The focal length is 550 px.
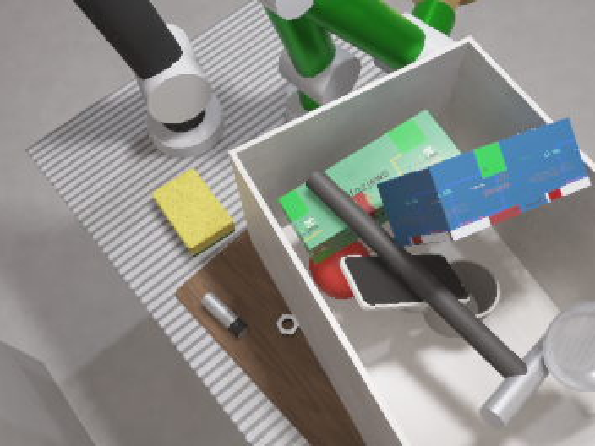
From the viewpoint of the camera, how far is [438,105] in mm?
719

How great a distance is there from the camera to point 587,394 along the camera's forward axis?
2.186ft

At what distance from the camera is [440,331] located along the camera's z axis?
0.695m

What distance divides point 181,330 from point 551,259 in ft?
1.531

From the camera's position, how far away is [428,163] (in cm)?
61.9

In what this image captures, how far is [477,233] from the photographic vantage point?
0.765m

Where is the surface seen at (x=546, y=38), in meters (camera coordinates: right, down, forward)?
(0.768, -0.573, 1.802)

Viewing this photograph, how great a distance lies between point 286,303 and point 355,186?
7.77 inches

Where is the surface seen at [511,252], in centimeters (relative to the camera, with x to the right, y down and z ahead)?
(28.0, 4.0, 75.1)

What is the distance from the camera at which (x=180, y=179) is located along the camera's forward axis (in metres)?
0.789

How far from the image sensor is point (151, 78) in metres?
0.712

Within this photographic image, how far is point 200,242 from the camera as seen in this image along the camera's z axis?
0.744 m

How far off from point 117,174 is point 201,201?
0.163 meters

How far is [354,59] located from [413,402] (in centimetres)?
44.6

